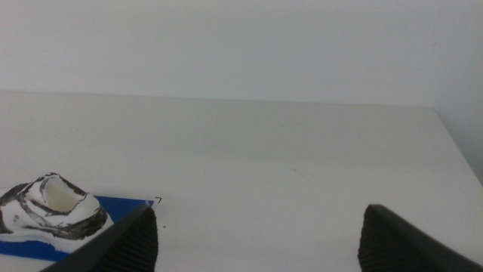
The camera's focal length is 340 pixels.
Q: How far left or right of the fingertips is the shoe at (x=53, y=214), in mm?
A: left 181
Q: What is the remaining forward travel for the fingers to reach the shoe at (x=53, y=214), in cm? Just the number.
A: 17
